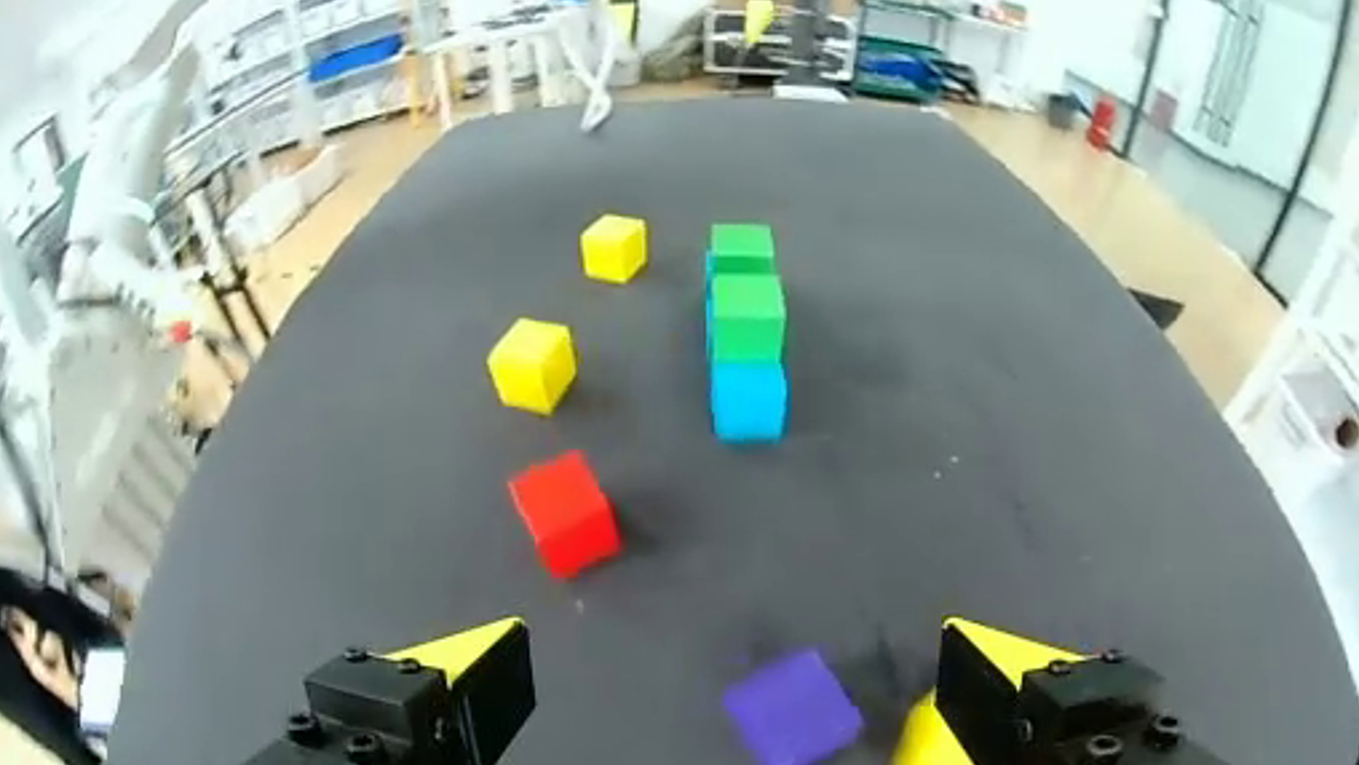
Input: With zero at the image's left edge, would a horizontal ruler reading at the purple cube @ [795, 715] exceed one at the small red cube @ [563, 504]?
Output: Yes
Input: Reading this image like a line of Arabic text, which would you reach first, the purple cube @ [795, 715] or the yellow cube @ [533, 362]?
Output: The purple cube
Input: Would a block dropped immediately to the image-left of the green cube @ [747, 330] crowd the space between the green cube @ [747, 330] and the yellow cube @ [533, 362]?
Output: Yes
Input: A helper must lay a rope straight from the camera to one object. Which requires the longest rope, the yellow cube @ [533, 362] or the purple cube @ [795, 715]?
Output: The yellow cube
Input: If someone viewed this photo upside down, would the small red cube @ [563, 504] look higher than the yellow cube @ [533, 362] to them?
Output: Yes
